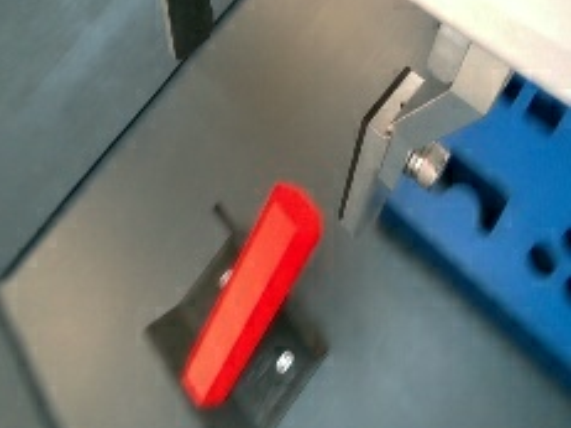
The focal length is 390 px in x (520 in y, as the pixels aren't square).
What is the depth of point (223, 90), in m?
0.416
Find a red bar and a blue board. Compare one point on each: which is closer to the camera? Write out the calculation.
Red bar: at (287, 226), depth ≈ 24.6 cm
Blue board: at (500, 218), depth ≈ 29.0 cm
Compare the depths: 24.6 < 29.0
Closer to the camera: red bar
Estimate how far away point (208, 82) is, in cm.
42.1
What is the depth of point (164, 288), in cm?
37.8
